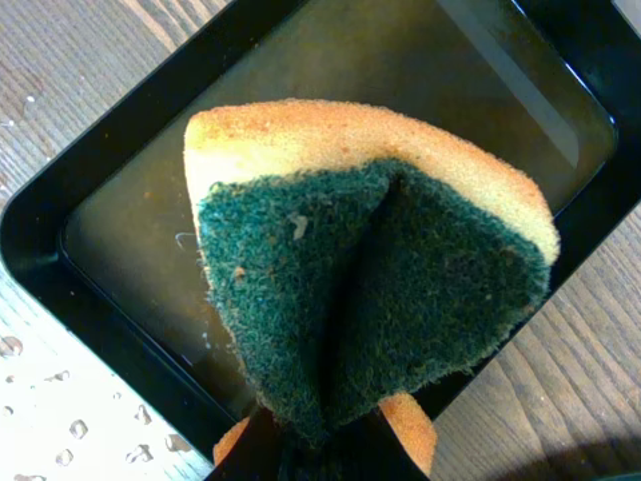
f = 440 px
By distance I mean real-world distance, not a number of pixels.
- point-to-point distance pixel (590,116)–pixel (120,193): 248 mm.
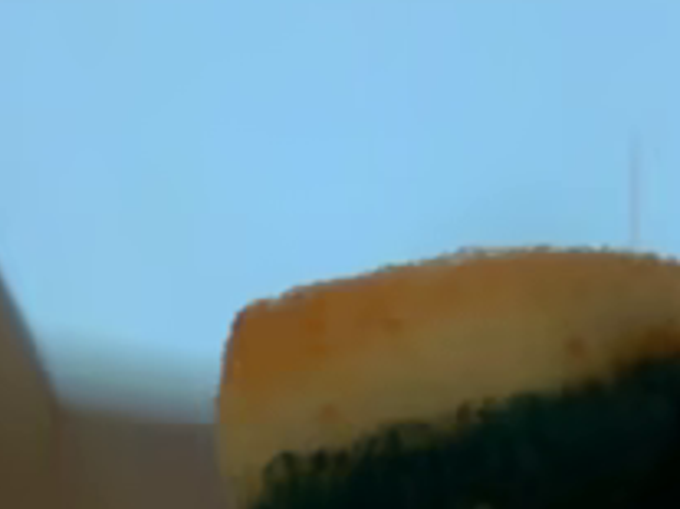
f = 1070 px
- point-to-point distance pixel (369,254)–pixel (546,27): 150 mm.
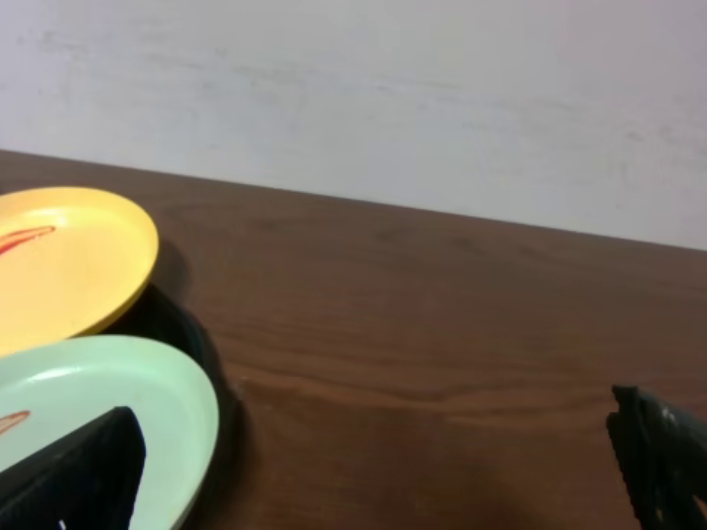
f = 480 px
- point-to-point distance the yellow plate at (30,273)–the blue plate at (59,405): 140 mm.
